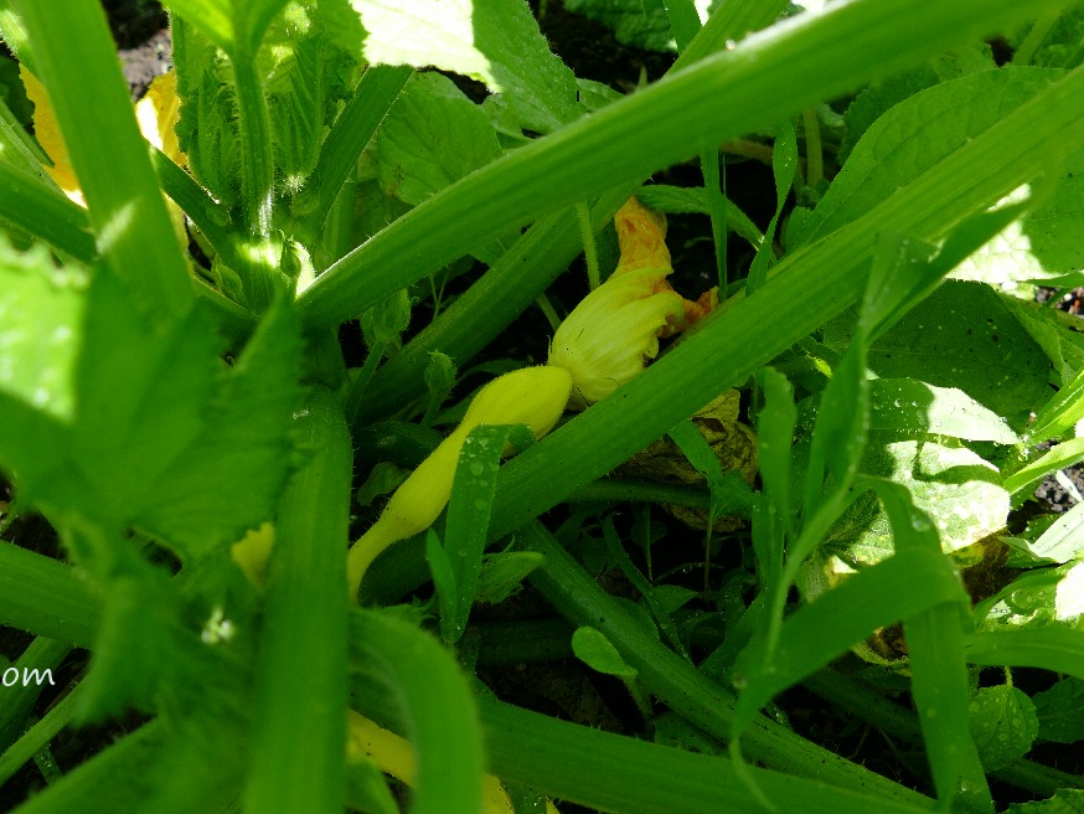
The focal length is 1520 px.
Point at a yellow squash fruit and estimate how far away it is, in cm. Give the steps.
Pixel: (443, 463)
Edge pixels: (349, 566), (559, 369)
Apparent size = sqrt((559 - 349)^2 + (566 - 369)^2) = 288 px
Actual size ≈ 9.6 cm
Depth = focal length * actual size / apparent size = 1520 * 9.6 / 288 = 50.7 cm
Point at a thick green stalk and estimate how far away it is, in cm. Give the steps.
Pixel: (690, 679)
Edge pixels: (519, 539), (927, 804)
Apparent size = sqrt((927 - 519)^2 + (804 - 539)^2) = 487 px
Actual size ≈ 16.0 cm
Depth = focal length * actual size / apparent size = 1520 * 16.0 / 487 = 49.9 cm
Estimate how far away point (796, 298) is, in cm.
45.5
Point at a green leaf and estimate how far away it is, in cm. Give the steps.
Pixel: (918, 142)
Edge pixels: (786, 233), (1054, 71)
Apparent size = sqrt((1054 - 786)^2 + (233 - 71)^2) = 313 px
Actual size ≈ 10.7 cm
Depth = focal length * actual size / apparent size = 1520 * 10.7 / 313 = 52.0 cm
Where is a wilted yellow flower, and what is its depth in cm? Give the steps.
Pixel: (625, 312)
Edge pixels: (578, 406), (665, 217)
Apparent size = sqrt((665 - 578)^2 + (406 - 217)^2) = 208 px
Actual size ≈ 7.6 cm
Depth = focal length * actual size / apparent size = 1520 * 7.6 / 208 = 55.5 cm
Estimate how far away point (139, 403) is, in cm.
34.6
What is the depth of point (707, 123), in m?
0.395
